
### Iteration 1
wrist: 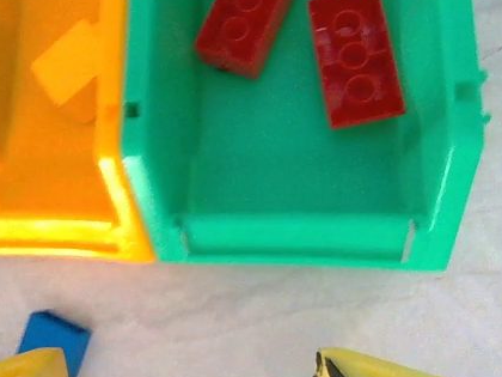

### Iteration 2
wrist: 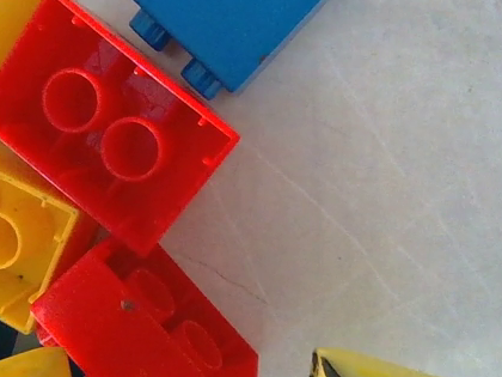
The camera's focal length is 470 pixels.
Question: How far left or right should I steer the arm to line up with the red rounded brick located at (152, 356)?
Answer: Left: 0.7 cm.

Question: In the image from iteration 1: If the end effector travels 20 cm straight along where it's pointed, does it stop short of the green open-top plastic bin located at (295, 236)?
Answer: No.

